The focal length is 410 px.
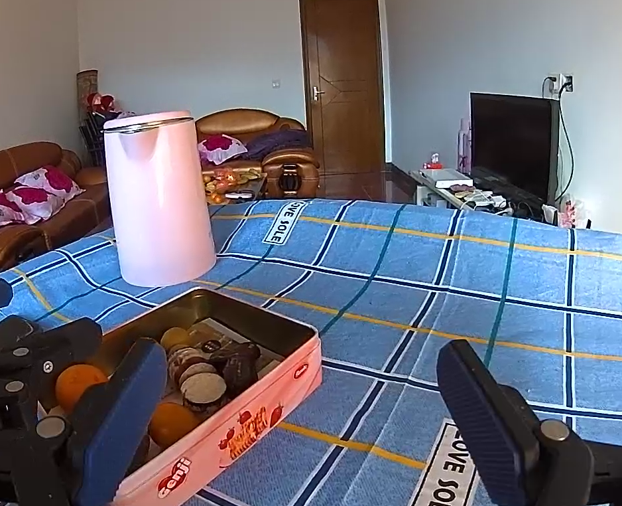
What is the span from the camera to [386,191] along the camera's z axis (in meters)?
3.864

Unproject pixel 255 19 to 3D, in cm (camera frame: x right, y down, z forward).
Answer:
(-58.8, -250.8, 385.7)

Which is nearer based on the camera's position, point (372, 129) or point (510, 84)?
point (510, 84)

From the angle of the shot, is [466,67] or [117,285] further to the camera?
[466,67]

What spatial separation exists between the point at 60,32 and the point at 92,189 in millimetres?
2130

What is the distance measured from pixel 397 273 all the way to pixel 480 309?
11.1 centimetres

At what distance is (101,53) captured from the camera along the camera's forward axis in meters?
3.770

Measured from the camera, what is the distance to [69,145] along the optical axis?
3.676 m

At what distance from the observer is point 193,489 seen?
21.8 centimetres

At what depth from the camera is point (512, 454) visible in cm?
7.3

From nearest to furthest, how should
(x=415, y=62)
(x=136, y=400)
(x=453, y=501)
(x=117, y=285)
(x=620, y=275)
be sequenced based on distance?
(x=136, y=400) < (x=453, y=501) < (x=620, y=275) < (x=117, y=285) < (x=415, y=62)

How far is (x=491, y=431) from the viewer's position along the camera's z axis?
0.277ft

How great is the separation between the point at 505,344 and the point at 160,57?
4560 millimetres

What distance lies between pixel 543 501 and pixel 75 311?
50.2 centimetres

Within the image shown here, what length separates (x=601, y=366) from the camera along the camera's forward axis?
287 millimetres

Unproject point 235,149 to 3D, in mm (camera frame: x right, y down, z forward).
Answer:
(-681, -923, 3540)

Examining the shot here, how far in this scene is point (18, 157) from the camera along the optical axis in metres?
2.531

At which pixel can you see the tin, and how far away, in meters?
(229,433), 0.239 meters
